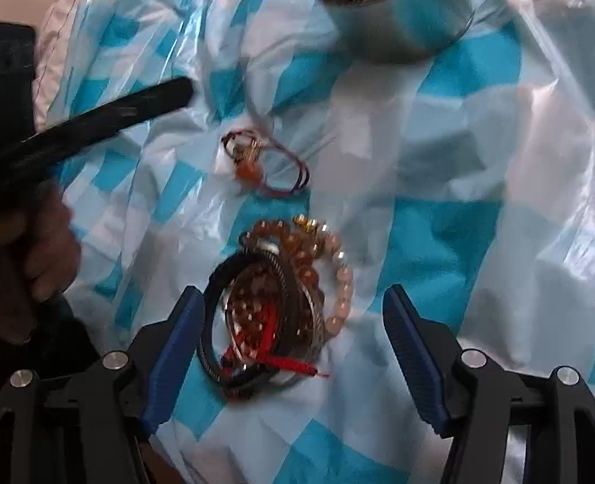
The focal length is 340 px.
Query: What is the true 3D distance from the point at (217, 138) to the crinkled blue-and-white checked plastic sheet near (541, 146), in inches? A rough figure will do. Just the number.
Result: 10
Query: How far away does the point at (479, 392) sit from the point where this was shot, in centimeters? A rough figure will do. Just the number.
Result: 6
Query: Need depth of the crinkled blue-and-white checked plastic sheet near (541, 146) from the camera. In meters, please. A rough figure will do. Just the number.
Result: 0.11
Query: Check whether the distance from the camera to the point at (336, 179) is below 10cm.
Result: No
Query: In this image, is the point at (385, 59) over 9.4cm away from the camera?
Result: Yes
